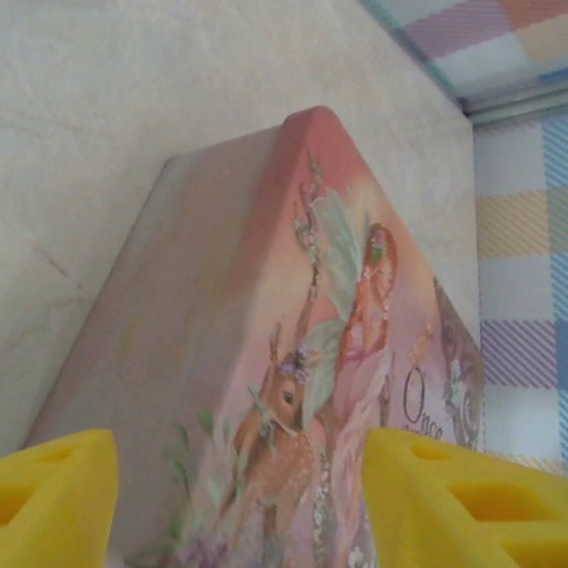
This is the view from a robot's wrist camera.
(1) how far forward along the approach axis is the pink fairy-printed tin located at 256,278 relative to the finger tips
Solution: 0.068 m
